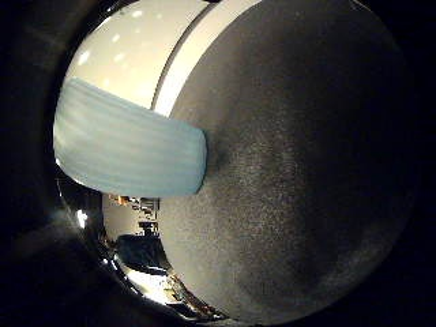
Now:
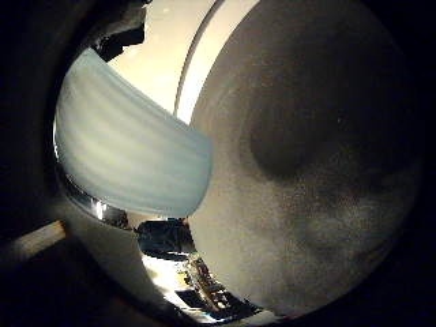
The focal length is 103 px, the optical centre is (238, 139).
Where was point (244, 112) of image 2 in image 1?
hidden
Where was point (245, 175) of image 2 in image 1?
hidden
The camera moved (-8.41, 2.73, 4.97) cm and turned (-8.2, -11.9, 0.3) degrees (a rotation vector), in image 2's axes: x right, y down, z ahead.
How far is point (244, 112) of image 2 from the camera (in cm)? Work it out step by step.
Match in image 1: hidden, so can't triangulate
Depth by eye ≈ 15.2 cm
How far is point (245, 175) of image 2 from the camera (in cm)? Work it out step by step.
Match in image 1: hidden, so can't triangulate
Depth by eye ≈ 12.8 cm
